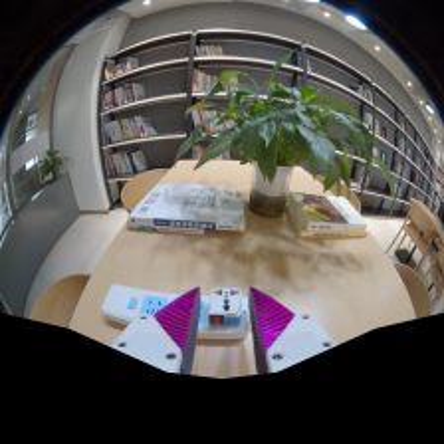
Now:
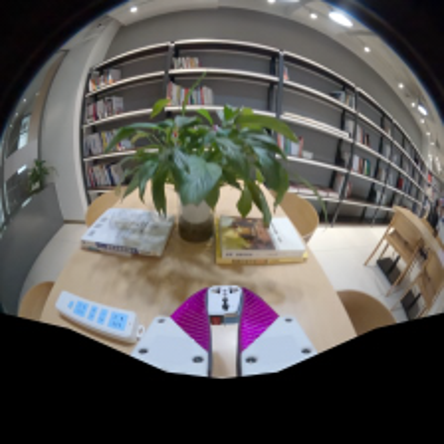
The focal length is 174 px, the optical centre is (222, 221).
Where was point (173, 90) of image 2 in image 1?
[198, 76]
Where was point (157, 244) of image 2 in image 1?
[239, 218]
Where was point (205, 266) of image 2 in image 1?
[290, 240]
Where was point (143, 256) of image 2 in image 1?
[222, 232]
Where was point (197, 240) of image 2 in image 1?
[271, 216]
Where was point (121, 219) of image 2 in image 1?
[180, 193]
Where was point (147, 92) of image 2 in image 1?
[169, 79]
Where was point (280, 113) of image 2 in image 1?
hidden
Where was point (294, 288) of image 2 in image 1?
[366, 258]
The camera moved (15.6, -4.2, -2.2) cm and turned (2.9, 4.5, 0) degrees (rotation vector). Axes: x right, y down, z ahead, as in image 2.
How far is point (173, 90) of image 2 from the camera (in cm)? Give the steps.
Match in image 1: (198, 76)
Lens distortion: too large to triangulate
Depth by eye: about 125.6 cm
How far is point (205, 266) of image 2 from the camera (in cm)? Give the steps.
Match in image 1: (290, 240)
Lens distortion: too large to triangulate
Depth by eye: about 37.7 cm
